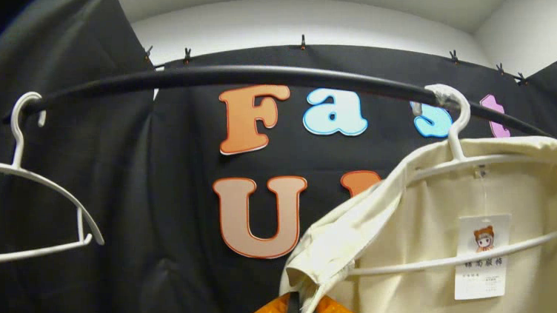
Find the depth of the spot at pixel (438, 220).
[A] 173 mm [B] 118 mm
[A]
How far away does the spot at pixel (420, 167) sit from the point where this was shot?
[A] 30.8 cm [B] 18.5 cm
[B]
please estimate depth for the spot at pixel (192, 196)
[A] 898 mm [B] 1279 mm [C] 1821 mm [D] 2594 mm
[A]
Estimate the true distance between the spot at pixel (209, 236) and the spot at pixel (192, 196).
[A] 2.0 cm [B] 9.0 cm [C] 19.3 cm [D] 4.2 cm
[C]
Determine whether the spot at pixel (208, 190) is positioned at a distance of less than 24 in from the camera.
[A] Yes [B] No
[B]
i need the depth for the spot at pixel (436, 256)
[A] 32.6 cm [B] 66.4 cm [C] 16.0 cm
[C]
